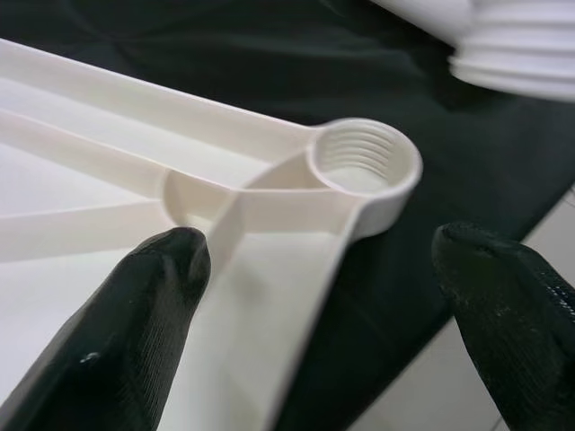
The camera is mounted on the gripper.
The camera's distance to the threaded socket at <364, 161> comes out to 178 mm.
From the camera's viewpoint, the farther of the spot at pixel <16, 40> and the spot at pixel <234, 214> is the spot at pixel <16, 40>.
By my estimate, the spot at pixel <480, 364> is 78 mm from the camera.
Along the camera's viewing axis, the spot at pixel <384, 366> is 140 mm out.
The spot at pixel <211, 194> appears at a camera distance of 155 mm.
The image puts the spot at pixel <357, 355> at a depth of 140 mm.
